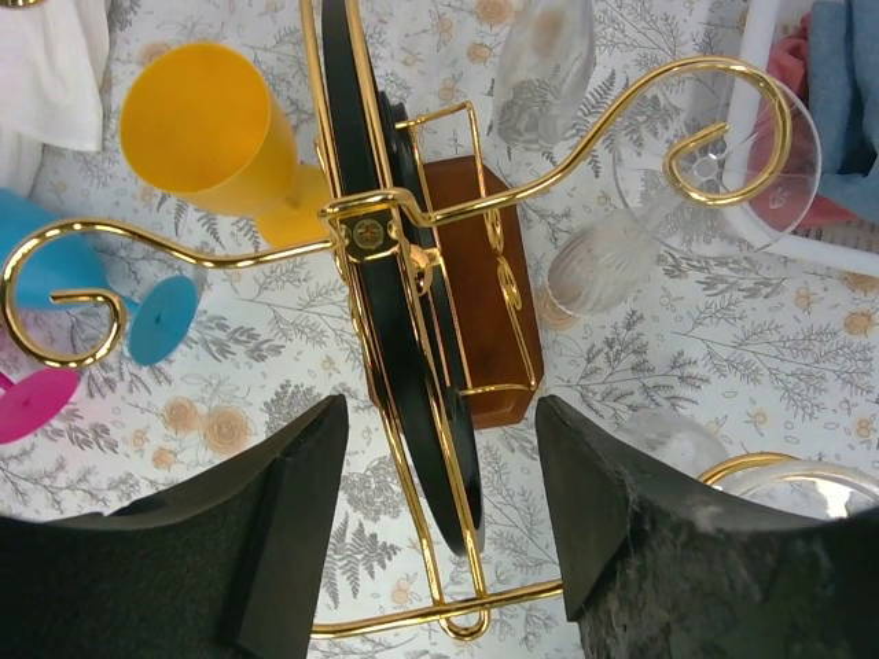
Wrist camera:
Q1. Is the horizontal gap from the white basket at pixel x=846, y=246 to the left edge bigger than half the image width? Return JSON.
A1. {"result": "yes"}

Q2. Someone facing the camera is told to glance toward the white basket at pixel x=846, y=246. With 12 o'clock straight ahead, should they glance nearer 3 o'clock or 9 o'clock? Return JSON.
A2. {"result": "9 o'clock"}

